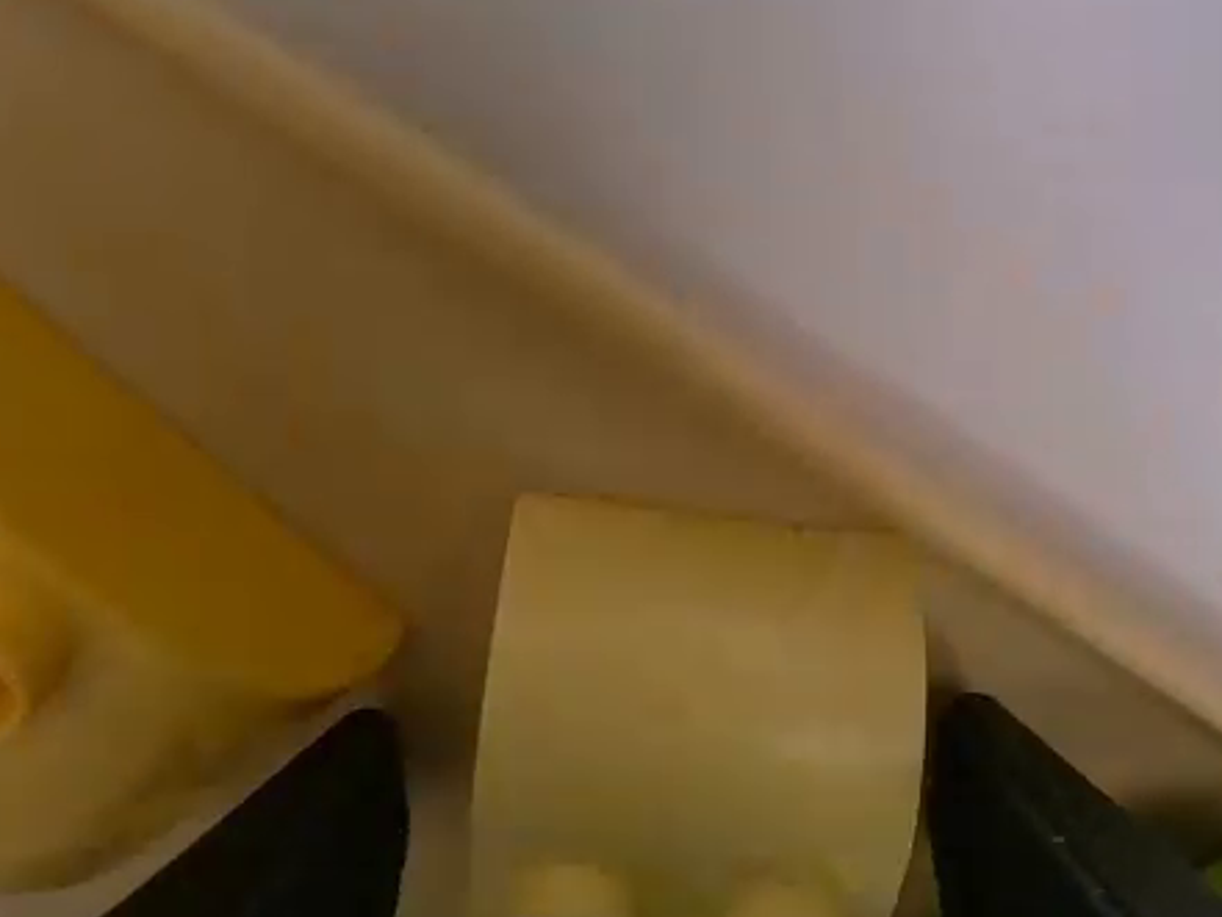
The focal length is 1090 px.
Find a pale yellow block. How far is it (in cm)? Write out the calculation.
Location: (702, 677)
Edges: (477, 758), (920, 786)
Apparent span = √((920 - 477)² + (786 - 758)²) = 444 px
True span ≈ 3.1 cm
Depth = focal length · true span / apparent span = 1090 · 3.1 / 444 = 7.6 cm
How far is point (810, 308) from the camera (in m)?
0.085
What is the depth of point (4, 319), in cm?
7.9
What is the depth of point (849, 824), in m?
0.074
